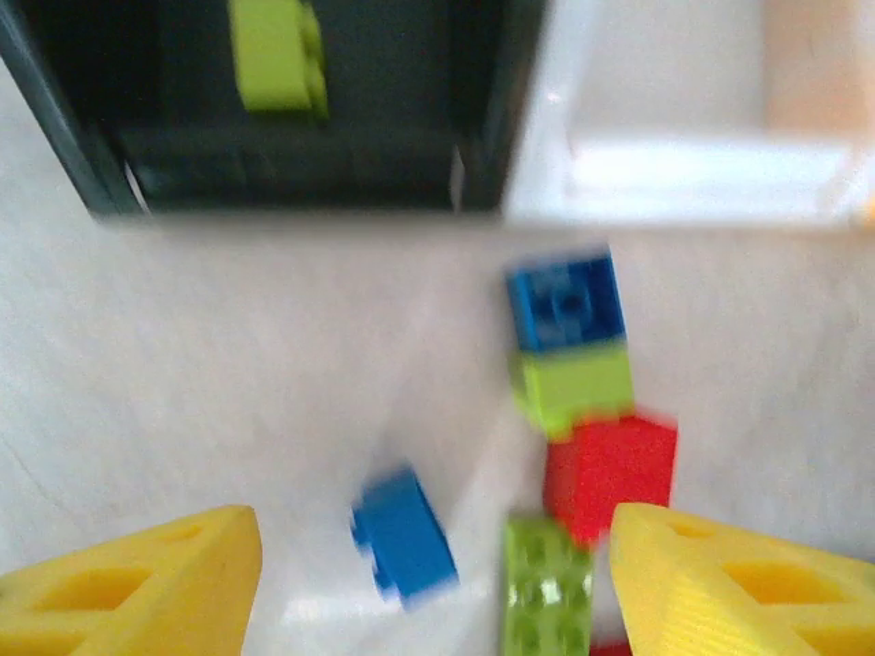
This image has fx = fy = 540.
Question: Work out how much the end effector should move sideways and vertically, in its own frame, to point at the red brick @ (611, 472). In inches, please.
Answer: Right 2.2 inches, down 1.7 inches

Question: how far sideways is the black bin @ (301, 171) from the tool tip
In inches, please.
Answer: Left 1.4 inches

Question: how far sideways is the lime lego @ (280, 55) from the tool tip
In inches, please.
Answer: Left 1.7 inches

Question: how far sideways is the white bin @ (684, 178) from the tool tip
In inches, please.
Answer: Right 3.0 inches

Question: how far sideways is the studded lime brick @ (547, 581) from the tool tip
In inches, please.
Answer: Right 1.6 inches

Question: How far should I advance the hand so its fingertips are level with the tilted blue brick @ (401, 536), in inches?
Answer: Around 2.0 inches

